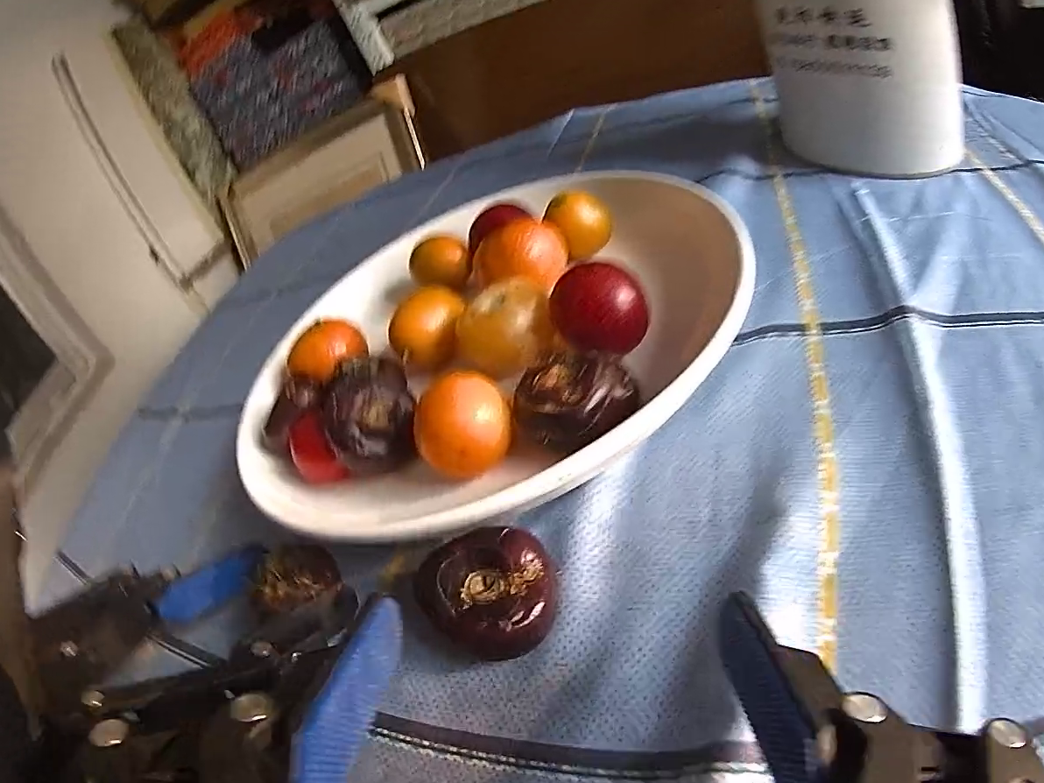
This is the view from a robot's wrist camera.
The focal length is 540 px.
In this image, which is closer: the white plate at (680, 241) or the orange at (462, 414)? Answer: orange
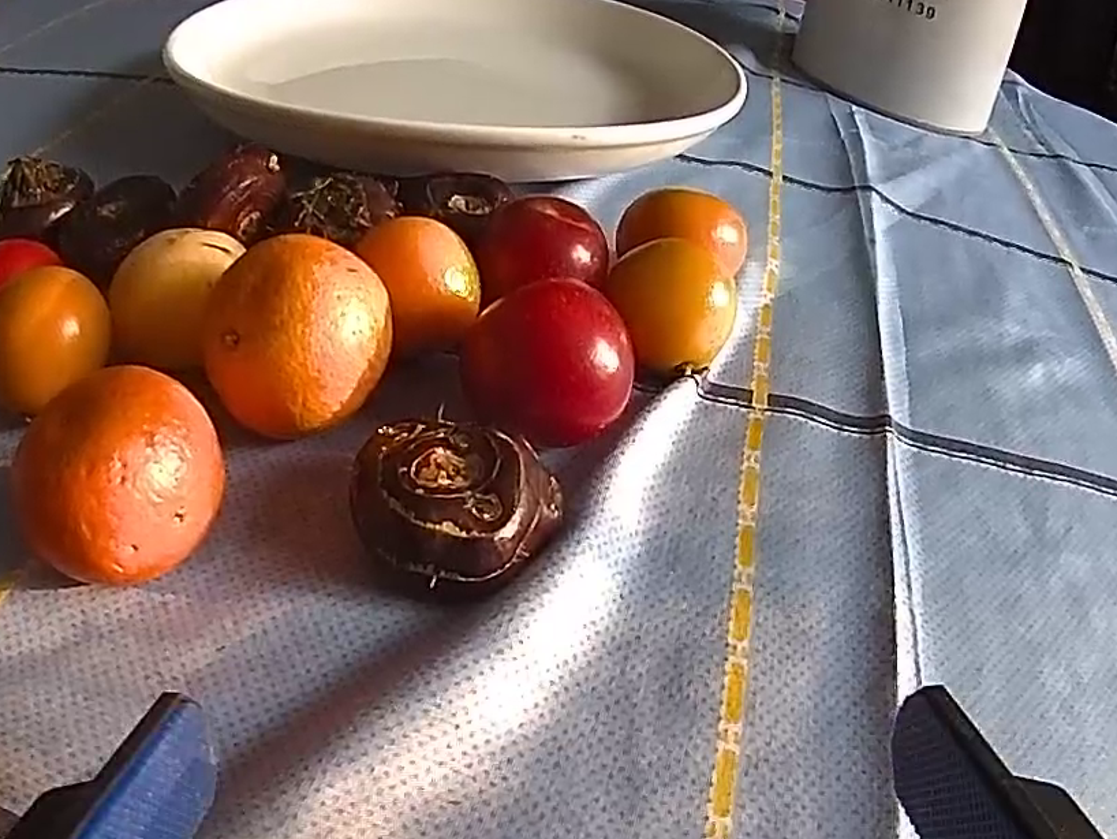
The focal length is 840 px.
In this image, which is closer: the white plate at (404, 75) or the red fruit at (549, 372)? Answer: red fruit
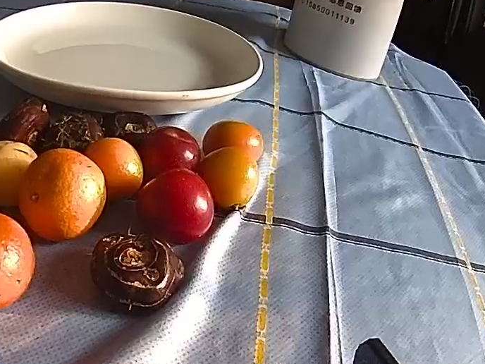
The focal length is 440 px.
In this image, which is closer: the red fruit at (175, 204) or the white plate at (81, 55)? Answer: red fruit
